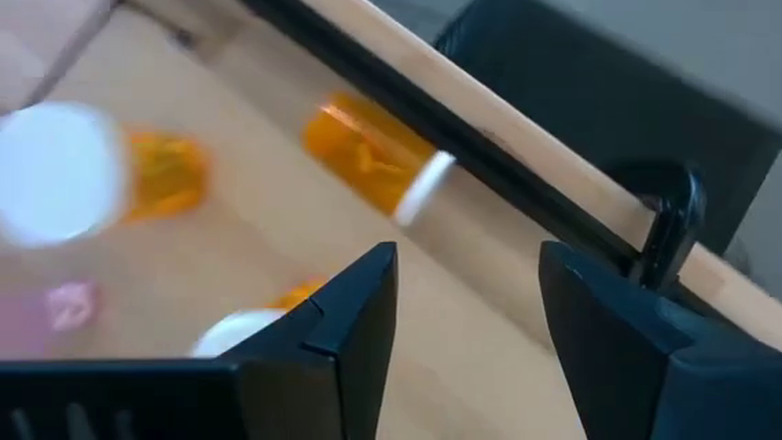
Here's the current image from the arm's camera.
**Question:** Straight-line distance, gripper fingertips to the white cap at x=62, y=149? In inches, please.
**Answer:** About 8.6 in.

